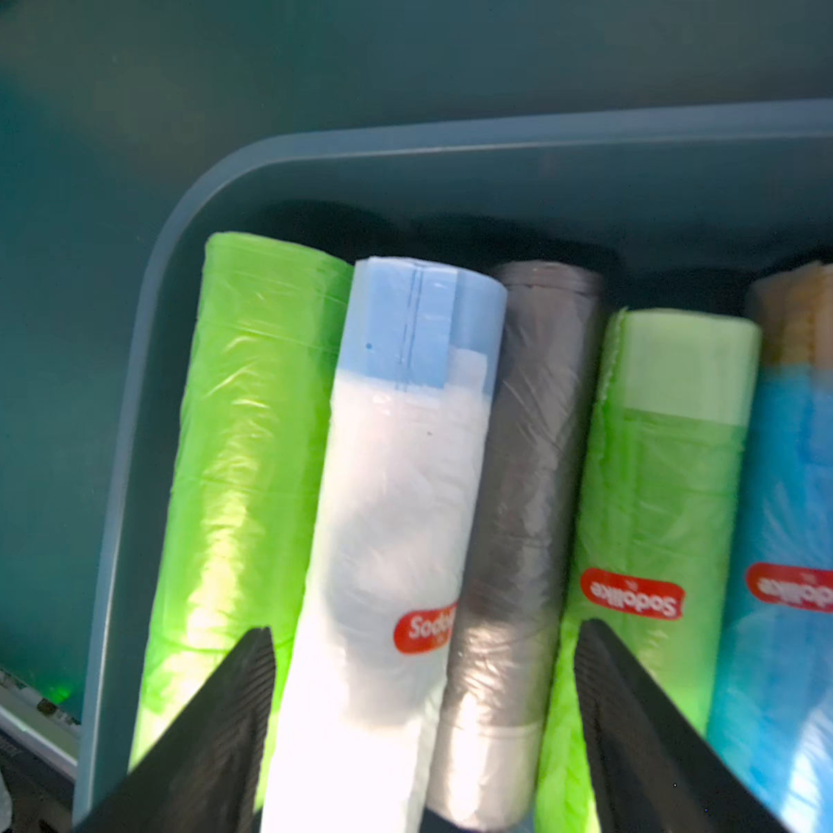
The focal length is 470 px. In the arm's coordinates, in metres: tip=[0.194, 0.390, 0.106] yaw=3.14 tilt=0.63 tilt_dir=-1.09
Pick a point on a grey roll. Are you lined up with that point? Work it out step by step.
Grey roll: at (524, 505)
Going straight down, the gripper lands at: (451, 628)
Gap right in the image ≈ 0.016 m
Gap up in the image ≈ 0.026 m
Image right, in the arm's axes = (cos(yaw), sin(yaw)) = (cos(3.14), sin(3.14)) = (-1.000, 0.002)
Image up, in the arm's axes = (-sin(yaw), cos(yaw)) = (-0.002, -1.000)
Move = gap right × image right + gap up × image up = 0.016 × (-1.000, 0.002) + 0.026 × (-0.002, -1.000) = (-0.016, -0.026) m
Goal = tip + move = (0.194, 0.390) + (-0.016, -0.026) = (0.178, 0.364) m
Length of the move = √((-0.016)² + (-0.026)²) = 0.031 m
Lined up (within 0.02 m)? 0.031 ≥ 0.02, so no
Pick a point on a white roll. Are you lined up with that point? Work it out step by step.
White roll: at (389, 518)
Going straight down, the gripper lands at: (451, 628)
Gap right in the image ≈ -0.013 m
Gap up in the image ≈ 0.026 m
Image right, in the arm's axes = (cos(yaw), sin(yaw)) = (cos(3.14), sin(3.14)) = (-1.000, 0.002)
Image up, in the arm's axes = (-sin(yaw), cos(yaw)) = (-0.002, -1.000)
Move = gap right × image right + gap up × image up = -0.013 × (-1.000, 0.002) + 0.026 × (-0.002, -1.000) = (0.013, -0.026) m
Goal = tip + move = (0.194, 0.390) + (0.013, -0.026) = (0.207, 0.364) m
Length of the move = √(0.013² + (-0.026)²) = 0.029 m
Lined up (within 0.02 m)? 0.029 ≥ 0.02, so no
